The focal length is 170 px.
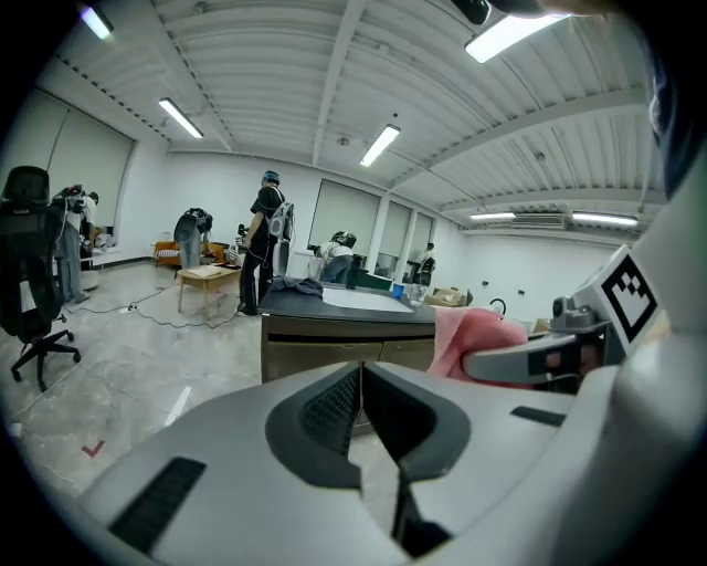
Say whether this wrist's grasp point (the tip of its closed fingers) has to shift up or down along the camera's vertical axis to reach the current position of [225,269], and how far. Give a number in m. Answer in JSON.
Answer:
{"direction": "up", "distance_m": 0.222}

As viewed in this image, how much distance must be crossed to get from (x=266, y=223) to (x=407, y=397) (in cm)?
191.3

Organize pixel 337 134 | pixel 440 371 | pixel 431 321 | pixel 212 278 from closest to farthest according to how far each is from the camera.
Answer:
pixel 440 371 → pixel 431 321 → pixel 212 278 → pixel 337 134

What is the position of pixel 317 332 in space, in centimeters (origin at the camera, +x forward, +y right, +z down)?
(45.6, -10.9, 13.8)

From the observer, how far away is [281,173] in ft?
10.425

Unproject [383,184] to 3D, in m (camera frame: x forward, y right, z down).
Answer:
(3.790, 0.684, -2.463)

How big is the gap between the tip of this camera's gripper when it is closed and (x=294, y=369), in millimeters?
449

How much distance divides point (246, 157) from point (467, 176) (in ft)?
15.224

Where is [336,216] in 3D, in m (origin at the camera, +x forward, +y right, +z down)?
(3.911, -0.485, -1.634)

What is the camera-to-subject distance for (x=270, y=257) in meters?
1.715

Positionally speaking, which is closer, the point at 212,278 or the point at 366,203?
the point at 212,278

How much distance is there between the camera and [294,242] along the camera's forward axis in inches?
143.57

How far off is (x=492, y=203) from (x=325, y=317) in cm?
434.6

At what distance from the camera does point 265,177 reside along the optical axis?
1599 millimetres

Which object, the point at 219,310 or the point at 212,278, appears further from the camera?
the point at 219,310

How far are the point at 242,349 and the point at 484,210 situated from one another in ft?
16.912

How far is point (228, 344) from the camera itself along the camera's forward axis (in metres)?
1.199

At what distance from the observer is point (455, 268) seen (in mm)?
5192

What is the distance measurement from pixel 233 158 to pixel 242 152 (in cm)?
28.0

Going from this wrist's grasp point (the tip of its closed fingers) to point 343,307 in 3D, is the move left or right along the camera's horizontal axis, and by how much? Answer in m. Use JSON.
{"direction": "left", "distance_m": 0.052}

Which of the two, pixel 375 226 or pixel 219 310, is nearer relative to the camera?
pixel 219 310

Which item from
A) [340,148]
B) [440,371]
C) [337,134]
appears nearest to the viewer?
[440,371]

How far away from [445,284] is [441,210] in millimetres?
2374

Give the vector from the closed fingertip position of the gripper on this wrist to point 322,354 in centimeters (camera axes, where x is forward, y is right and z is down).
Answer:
(36.8, -11.1, 16.1)

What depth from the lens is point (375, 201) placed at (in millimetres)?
4128

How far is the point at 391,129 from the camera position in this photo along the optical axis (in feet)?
5.251

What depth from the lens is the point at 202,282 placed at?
1317 mm
